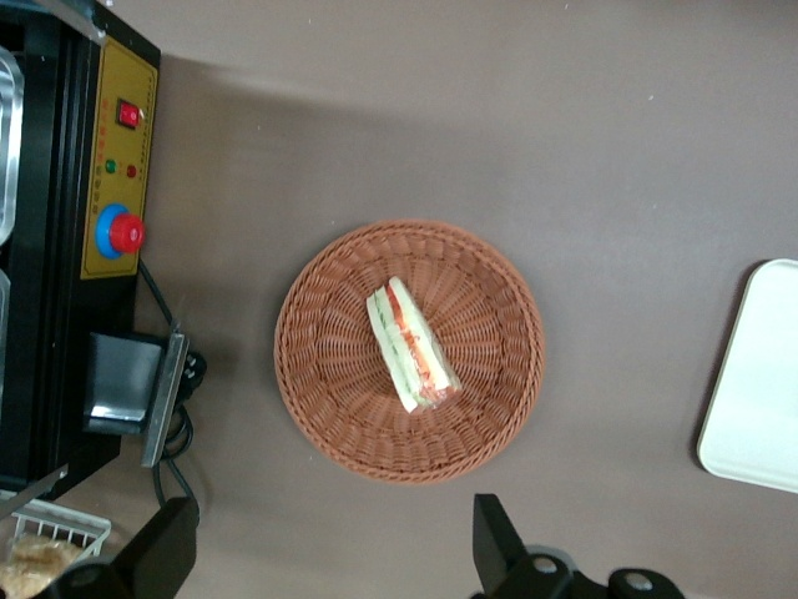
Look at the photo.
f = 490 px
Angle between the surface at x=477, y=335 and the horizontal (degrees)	2 degrees
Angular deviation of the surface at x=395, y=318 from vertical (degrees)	40 degrees
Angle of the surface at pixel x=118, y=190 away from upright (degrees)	4 degrees
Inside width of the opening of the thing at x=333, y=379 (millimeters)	276 mm
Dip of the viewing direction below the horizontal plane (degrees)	84 degrees
